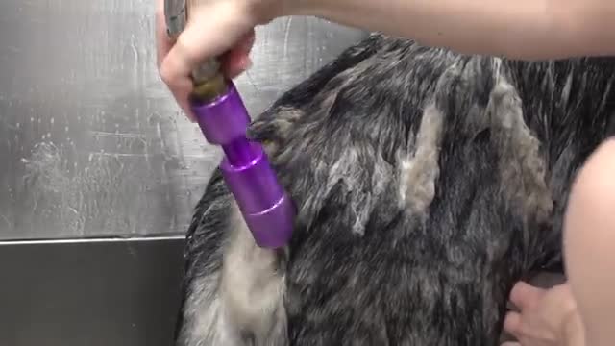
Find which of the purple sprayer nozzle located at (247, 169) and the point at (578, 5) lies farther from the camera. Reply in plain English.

Farther: the purple sprayer nozzle located at (247, 169)

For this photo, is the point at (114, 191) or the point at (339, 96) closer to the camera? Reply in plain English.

The point at (339, 96).

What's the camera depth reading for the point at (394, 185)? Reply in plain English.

Looks like 1.21 meters.

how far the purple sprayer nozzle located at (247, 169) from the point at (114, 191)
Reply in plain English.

I get 0.35 meters.

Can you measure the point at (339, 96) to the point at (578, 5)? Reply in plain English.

roughly 0.31 meters

